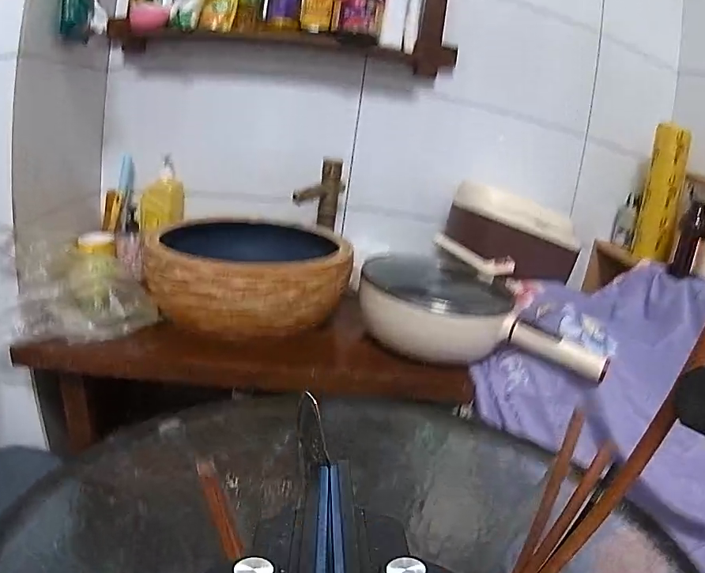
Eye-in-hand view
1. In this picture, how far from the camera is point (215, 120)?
102.2 centimetres
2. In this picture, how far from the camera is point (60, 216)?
83.2 centimetres
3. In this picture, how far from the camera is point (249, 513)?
44.0 centimetres
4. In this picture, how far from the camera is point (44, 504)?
38.4 centimetres
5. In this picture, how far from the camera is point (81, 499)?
40.7 centimetres
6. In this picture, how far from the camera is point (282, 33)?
89.6 centimetres
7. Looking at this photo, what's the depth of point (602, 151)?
114.0 centimetres
